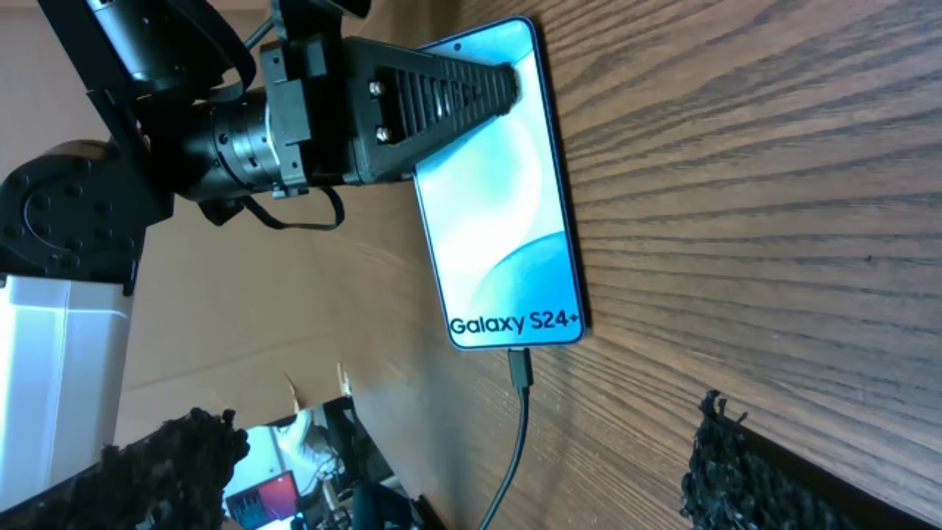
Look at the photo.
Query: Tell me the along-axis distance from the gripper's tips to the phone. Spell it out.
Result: one hundred fifty-nine millimetres
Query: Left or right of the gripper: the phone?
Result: right
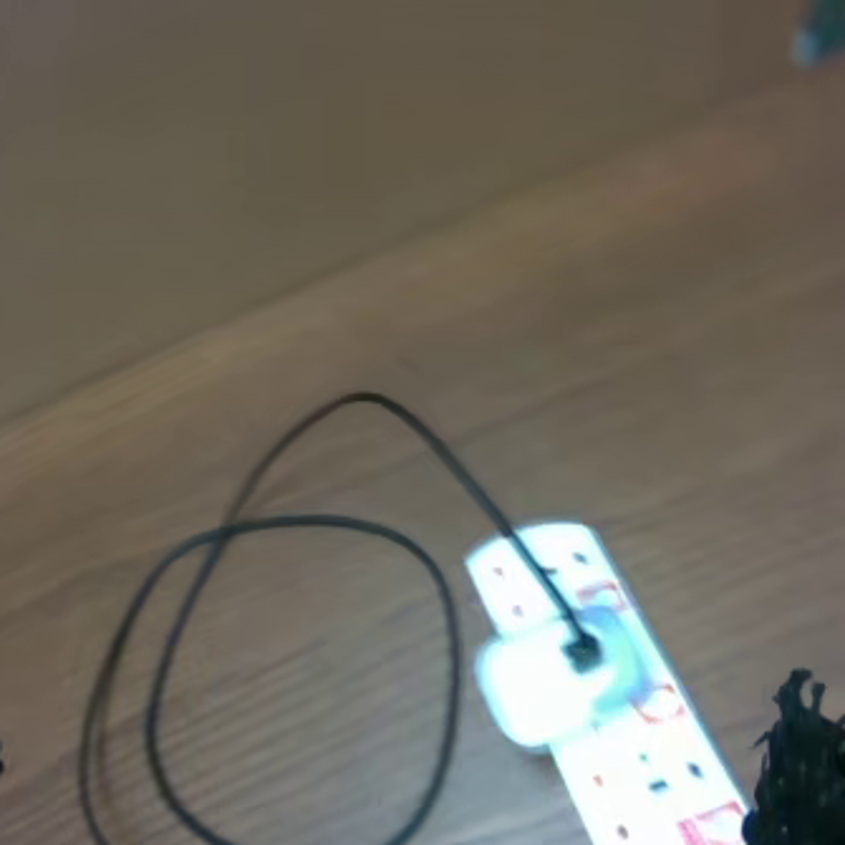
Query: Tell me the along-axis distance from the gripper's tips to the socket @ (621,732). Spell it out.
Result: two hundred nine millimetres
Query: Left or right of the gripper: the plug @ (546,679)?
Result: right
